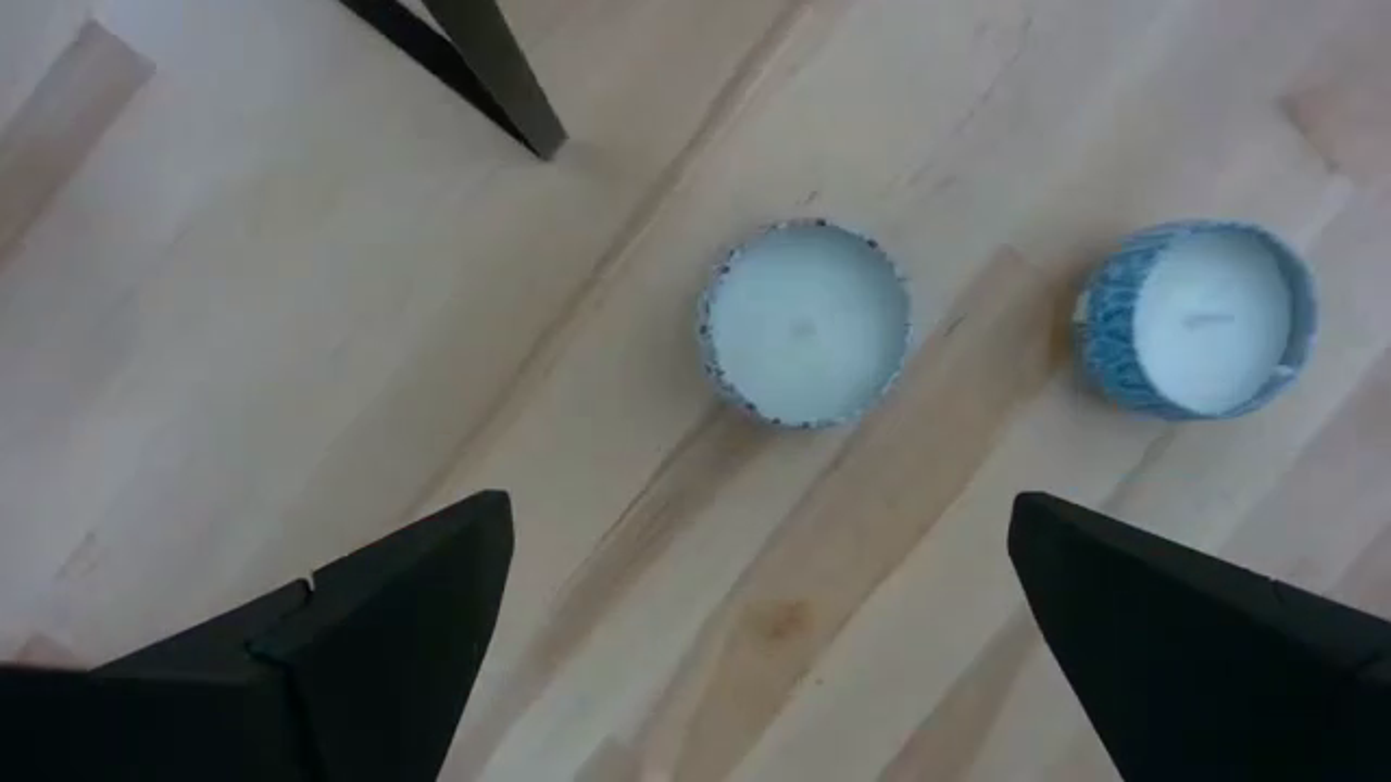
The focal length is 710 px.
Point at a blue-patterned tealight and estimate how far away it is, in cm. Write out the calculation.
Location: (1196, 318)
Edge pixels: (1195, 220), (1195, 418)
Size in the image = 418 - 220 = 198 px
Real size ~ 5.9 cm
Depth = focal length * real size / size in the image = 710 * 5.9 / 198 = 21.2 cm
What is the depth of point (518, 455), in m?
0.224
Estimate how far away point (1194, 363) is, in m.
0.211
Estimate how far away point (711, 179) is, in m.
0.225
